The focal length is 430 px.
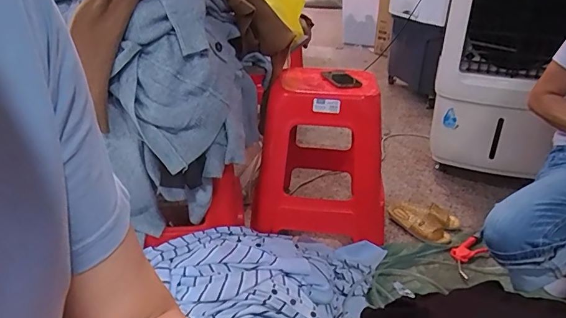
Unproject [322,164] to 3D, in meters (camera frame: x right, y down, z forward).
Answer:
(0.139, 0.020, 1.487)

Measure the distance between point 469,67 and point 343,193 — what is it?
0.619 meters

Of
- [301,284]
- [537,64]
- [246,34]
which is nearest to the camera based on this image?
[301,284]

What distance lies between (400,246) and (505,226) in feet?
1.390

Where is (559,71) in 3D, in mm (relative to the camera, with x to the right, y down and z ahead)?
(668, -211, 1029)

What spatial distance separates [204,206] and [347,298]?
1.419 ft

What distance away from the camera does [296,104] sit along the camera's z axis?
1.134 m

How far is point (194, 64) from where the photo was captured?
91.9cm

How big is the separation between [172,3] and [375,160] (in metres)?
0.644

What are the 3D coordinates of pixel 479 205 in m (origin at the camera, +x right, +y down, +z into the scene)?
(0.701, 0.164, 1.516)

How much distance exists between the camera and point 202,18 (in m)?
0.928

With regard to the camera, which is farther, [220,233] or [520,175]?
[520,175]

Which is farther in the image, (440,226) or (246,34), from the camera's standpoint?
(440,226)

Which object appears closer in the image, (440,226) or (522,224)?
(522,224)

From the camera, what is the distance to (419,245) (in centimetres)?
127.4

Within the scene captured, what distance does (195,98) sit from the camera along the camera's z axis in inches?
36.32

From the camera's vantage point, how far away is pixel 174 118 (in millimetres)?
897

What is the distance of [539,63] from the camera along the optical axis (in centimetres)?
129.3

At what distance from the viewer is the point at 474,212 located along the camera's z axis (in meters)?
1.430

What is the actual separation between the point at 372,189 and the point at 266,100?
1.273ft

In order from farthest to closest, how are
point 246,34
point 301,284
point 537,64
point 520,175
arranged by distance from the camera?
1. point 520,175
2. point 537,64
3. point 246,34
4. point 301,284

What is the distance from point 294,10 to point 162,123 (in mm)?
665

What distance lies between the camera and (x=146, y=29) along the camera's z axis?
2.836ft
